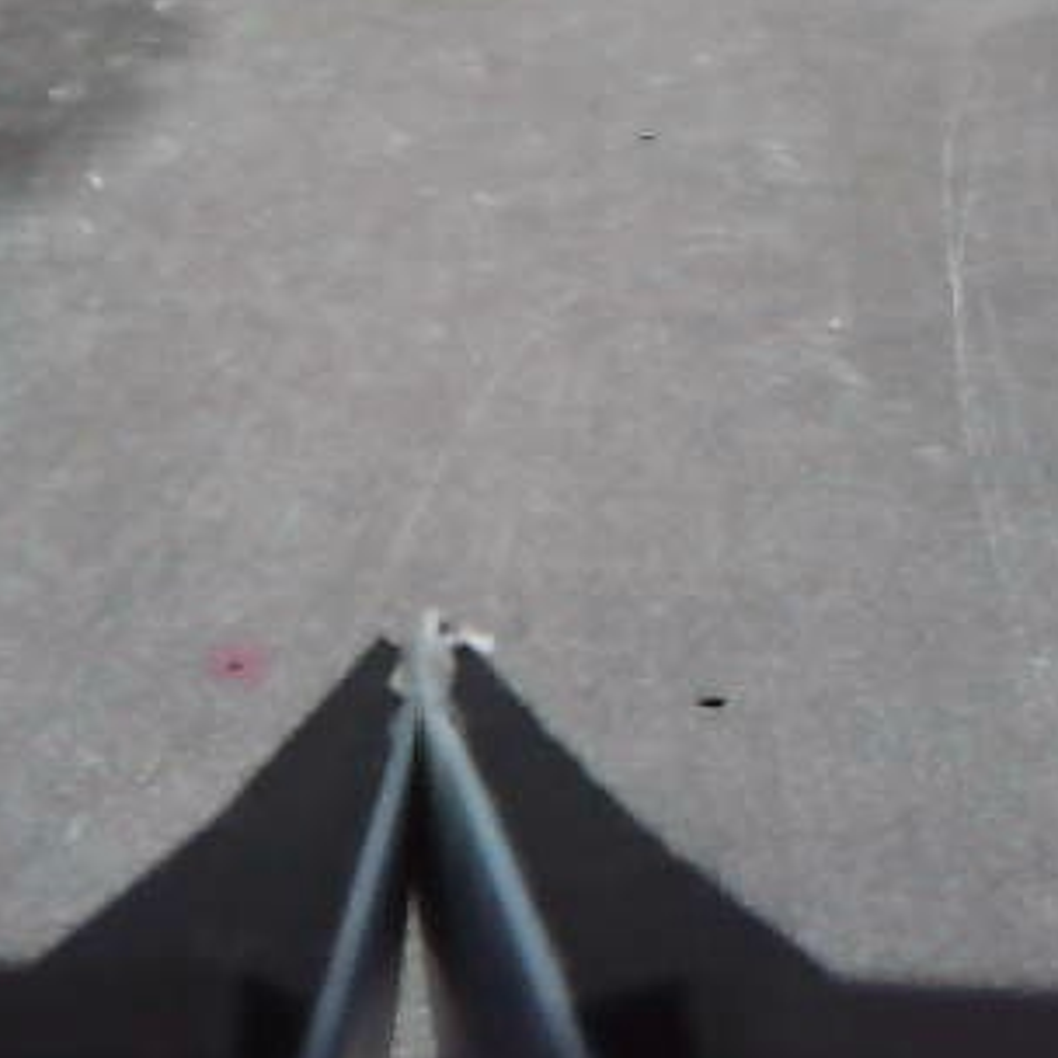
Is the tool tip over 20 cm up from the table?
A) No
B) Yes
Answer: A) No
